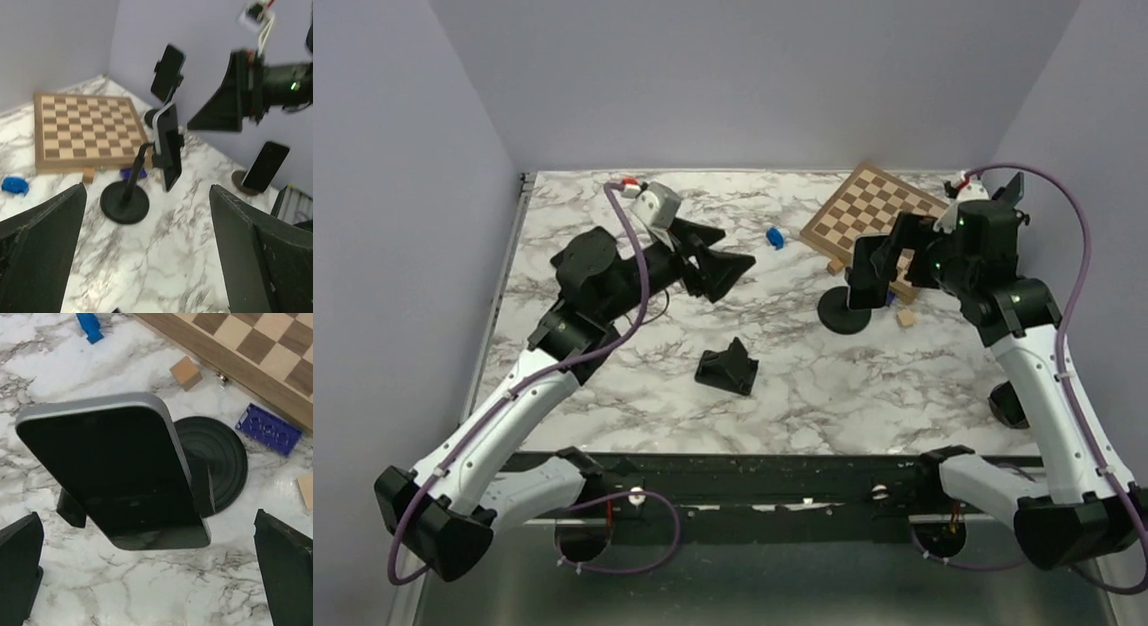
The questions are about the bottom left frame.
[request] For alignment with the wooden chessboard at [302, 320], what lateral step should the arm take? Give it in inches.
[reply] Best guess: 6.0 inches to the right.
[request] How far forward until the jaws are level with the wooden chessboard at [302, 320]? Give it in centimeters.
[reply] About 28.2 centimeters.
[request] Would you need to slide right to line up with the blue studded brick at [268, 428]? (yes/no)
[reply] Yes
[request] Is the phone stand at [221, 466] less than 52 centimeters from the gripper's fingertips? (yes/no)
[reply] Yes
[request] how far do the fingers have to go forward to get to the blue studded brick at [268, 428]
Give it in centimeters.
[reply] Roughly 20.8 centimeters.
